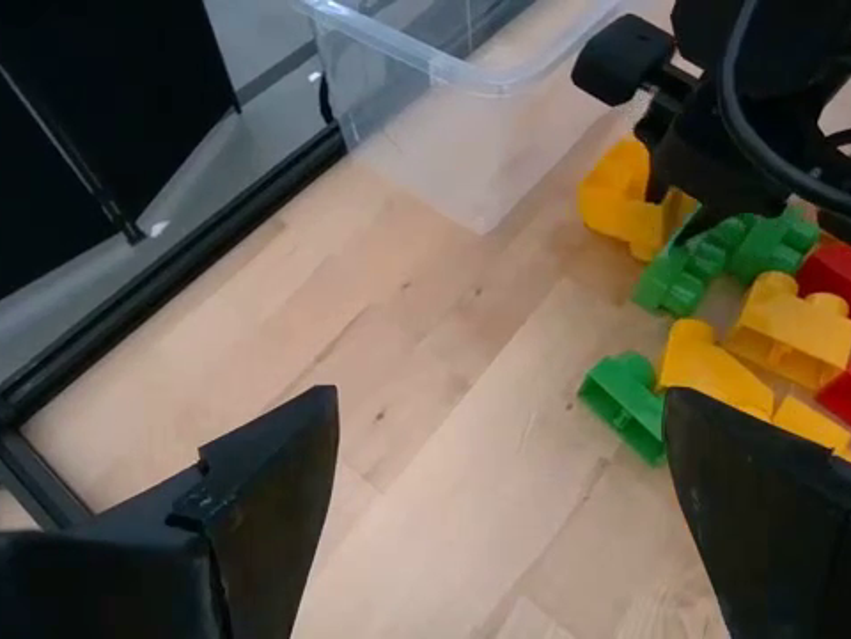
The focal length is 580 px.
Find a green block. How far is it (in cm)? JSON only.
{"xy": [617, 396], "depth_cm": 32.7}
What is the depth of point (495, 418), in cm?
35.5
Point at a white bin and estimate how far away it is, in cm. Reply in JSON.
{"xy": [460, 109], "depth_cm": 33.2}
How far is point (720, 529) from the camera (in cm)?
8.7
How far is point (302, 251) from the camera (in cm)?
42.9
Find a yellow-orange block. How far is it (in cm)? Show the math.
Pixel: (791, 334)
Opposite edges: (777, 372), (812, 294)
Size in pixels = √((812 − 777)² + (372 − 294)²) = 85 px
True size ≈ 5.5 cm
Depth = focal length × true size ÷ size in pixels = 580 × 5.5 ÷ 85 = 37.5 cm
